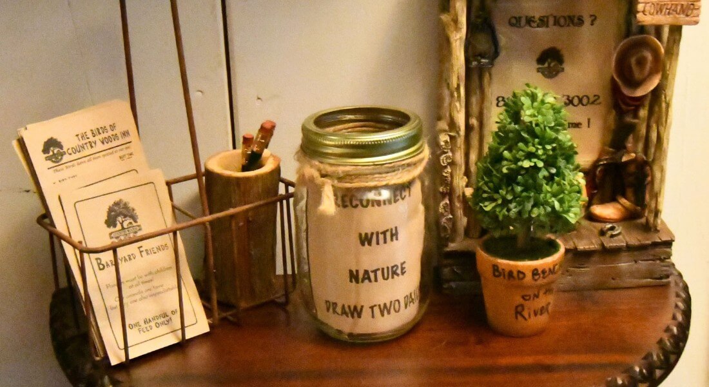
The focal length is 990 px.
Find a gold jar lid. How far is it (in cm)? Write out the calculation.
Location: (361, 135)
Opposite edges: (303, 137), (423, 134)
Apparent span = √((423 - 303)² + (137 - 134)²) = 120 px
Actual span ≈ 8.5 cm
Depth = focal length × actual span / apparent span = 990 × 8.5 / 120 = 70.1 cm
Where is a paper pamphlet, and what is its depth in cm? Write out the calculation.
Location: (135, 264)
Opposite edges: (109, 182), (157, 348)
Apparent span = √((157 - 109)² + (348 - 182)²) = 173 px
Actual span ≈ 12.8 cm
Depth = focal length × actual span / apparent span = 990 × 12.8 / 173 = 73.2 cm
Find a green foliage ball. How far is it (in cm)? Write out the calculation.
Location: (530, 169)
Opposite edges: (524, 231), (537, 87)
Apparent span = √((537 - 524)² + (231 - 87)²) = 145 px
Actual span ≈ 10.3 cm
Depth = focal length × actual span / apparent span = 990 × 10.3 / 145 = 70.3 cm
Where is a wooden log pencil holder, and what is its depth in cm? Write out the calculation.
Location: (247, 229)
Opposite edges: (238, 149), (247, 307)
Apparent span = √((247 - 238)² + (307 - 149)²) = 158 px
Actual span ≈ 12.4 cm
Depth = focal length × actual span / apparent span = 990 × 12.4 / 158 = 77.7 cm
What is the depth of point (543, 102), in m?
0.70
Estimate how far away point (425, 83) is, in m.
0.81
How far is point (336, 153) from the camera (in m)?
0.69
